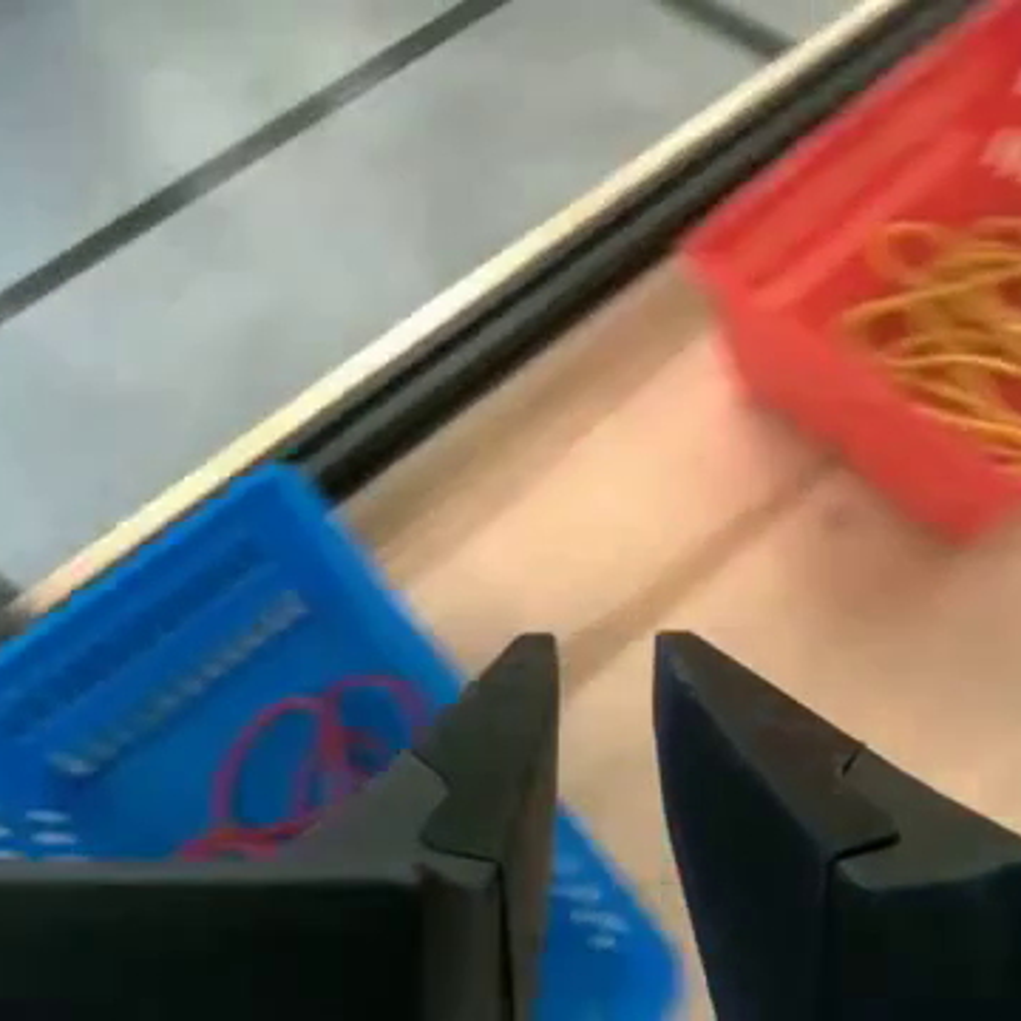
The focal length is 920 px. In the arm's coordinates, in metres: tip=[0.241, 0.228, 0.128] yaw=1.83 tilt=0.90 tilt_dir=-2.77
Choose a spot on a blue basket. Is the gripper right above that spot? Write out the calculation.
Blue basket: at (185, 721)
Spot straight below the gripper: (656, 878)
Gap right in the image ≈ -0.127 m
Gap up in the image ≈ 0.043 m
Image right, in the arm's axes = (cos(yaw), sin(yaw)) = (cos(1.83), sin(1.83)) = (-0.256, 0.967)
Image up, in the arm's axes = (-sin(yaw), cos(yaw)) = (-0.967, -0.256)
Move = gap right × image right + gap up × image up = -0.127 × (-0.256, 0.967) + 0.043 × (-0.967, -0.256) = (-0.009, -0.134) m
Goal = tip + move = (0.241, 0.228) + (-0.009, -0.134) = (0.232, 0.094) m
Length of the move = √((-0.009)² + (-0.134)²) = 0.134 m
Lined up (within 0.02 m)? 0.134 ≥ 0.02, so no
